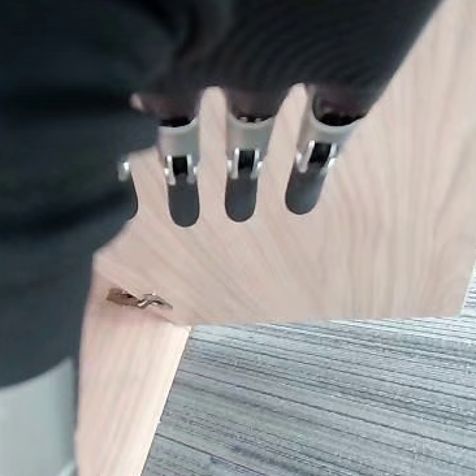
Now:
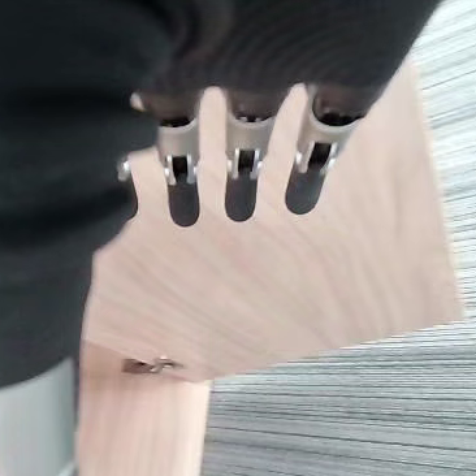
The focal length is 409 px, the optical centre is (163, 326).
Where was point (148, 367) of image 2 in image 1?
[136, 301]
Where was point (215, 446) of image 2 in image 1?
[184, 390]
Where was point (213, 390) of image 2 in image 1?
[192, 337]
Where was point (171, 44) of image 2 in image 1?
on the gripper
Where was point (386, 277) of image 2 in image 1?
[413, 254]
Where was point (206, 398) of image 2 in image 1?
[183, 342]
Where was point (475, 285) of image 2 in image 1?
out of view
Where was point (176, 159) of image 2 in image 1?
on the gripper
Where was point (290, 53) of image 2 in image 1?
on the gripper
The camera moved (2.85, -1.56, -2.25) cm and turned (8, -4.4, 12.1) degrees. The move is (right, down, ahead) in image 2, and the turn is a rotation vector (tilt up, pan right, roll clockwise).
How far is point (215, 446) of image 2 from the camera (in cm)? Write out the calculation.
Match in image 1: (184, 390)
Lens distortion: small
Without the rotation = (184, 390) rotated by (-8, 4.4, -12.1) degrees = (236, 441)
Disparity in x = 236 − 215 = 21 px
Pixels from centre = 236 − 163 = 73 px
Depth = (focal length × move right − pixels from centre × move ahead) ÷ disparity = (409 × 2.85 − 73 × (-2.25)) ÷ 21 = (1165.65 − (-164.25)) ÷ 21 = 1329.9 ÷ 21 = 63.3 cm
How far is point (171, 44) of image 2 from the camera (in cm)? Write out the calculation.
Match in image 1: it moves with the camera, so can't triangulate
Depth by eye ≈ 6.0 cm
